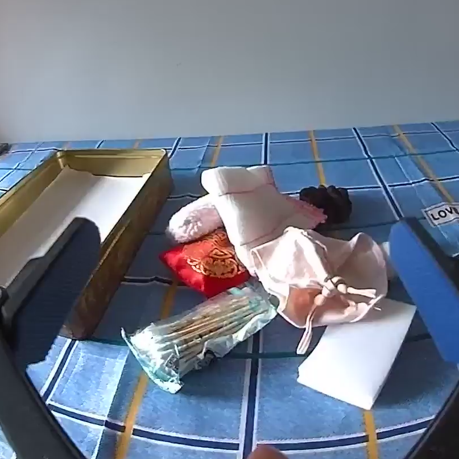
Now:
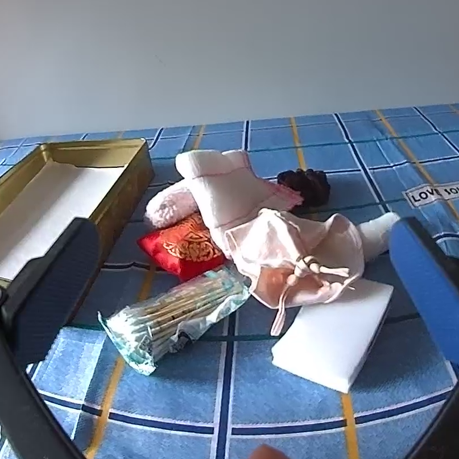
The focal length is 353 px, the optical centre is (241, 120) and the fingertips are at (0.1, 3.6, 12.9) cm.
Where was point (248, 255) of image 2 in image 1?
[276, 274]
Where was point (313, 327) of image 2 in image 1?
[339, 346]
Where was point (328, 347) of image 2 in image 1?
[353, 365]
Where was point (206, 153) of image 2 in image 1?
[233, 170]
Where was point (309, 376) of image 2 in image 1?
[333, 394]
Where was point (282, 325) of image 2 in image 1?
[309, 343]
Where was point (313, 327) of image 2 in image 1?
[338, 347]
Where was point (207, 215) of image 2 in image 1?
[233, 232]
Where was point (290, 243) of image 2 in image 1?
[318, 263]
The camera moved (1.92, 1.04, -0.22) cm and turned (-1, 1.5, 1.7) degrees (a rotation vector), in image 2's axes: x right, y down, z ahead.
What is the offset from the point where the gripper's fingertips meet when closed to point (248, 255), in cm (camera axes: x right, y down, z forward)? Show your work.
Match in image 1: (276, 274)
Lens distortion: significant, but it mostly cancels in the depth
Corrected for the turn = (276, 274) rotated by (1, -1.5, -1.7) degrees = (271, 265)
Shift in x = 271 - 248 = 23 px
Pixels from centre = 271 - 241 = 30 px
Depth = (focal length × move right - pixels from centre × move ahead) / shift = (353 × 1.92 - 30 × (-0.22)) / 23 = (677.76 - (-6.6)) / 23 = 684.36 / 23 = 29.8 cm
Right of the camera ≈ 0.6 cm
Down from the camera ≈ 12.0 cm
From the fingertips = (right, down, depth) - fingertips = (0.6, 12.0, 29.8) - (0.1, 3.6, 12.9) = (0.5, 8.4, 16.9) cm
Is that point where the fingertips would close? no
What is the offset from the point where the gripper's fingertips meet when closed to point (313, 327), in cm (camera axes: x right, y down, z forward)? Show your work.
Match in image 1: (339, 346)
Lens distortion: too large to triangulate
Depth by eye ≈ 23.1 cm
Right of the camera ≈ 5.4 cm
Down from the camera ≈ 15.7 cm
From the fingertips = (right, down, depth) - fingertips = (5.4, 15.7, 23.1) - (0.1, 3.6, 12.9) = (5.3, 12.1, 10.2) cm
Is that point where the fingertips would close? no
